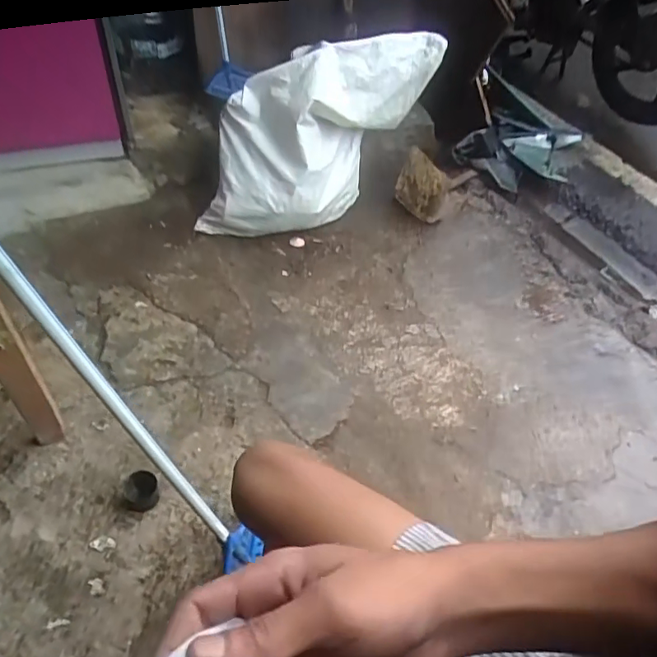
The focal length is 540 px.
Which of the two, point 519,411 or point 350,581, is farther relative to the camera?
point 519,411

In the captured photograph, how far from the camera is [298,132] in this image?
1582 millimetres

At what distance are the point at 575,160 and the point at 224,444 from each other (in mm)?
1702

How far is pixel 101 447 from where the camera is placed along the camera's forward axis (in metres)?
1.197

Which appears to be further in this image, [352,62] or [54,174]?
[54,174]

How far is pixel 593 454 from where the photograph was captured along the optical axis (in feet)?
4.339

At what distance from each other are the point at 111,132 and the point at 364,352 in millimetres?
1055

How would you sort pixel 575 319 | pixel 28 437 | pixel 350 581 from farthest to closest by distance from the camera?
pixel 575 319 > pixel 28 437 > pixel 350 581

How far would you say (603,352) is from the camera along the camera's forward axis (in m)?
1.535

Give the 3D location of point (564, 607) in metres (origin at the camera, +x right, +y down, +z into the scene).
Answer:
(0.127, 0.150, 0.290)

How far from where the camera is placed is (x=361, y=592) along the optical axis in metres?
0.245

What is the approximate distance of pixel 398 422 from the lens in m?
1.326

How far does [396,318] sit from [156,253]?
2.486 ft

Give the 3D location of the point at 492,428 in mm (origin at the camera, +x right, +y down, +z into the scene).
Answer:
(414, 252, 1356)

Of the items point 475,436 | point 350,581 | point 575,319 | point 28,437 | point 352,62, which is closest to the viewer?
point 350,581

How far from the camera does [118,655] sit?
926 millimetres

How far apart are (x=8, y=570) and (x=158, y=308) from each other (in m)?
0.723

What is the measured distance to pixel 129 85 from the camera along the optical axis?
1887 millimetres

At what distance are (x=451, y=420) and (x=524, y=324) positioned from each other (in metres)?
0.454

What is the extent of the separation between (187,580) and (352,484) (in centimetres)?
64.8

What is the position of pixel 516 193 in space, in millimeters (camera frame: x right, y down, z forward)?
(703, -503, 2012)

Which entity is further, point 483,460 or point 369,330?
point 369,330

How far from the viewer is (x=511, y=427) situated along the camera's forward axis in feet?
4.477
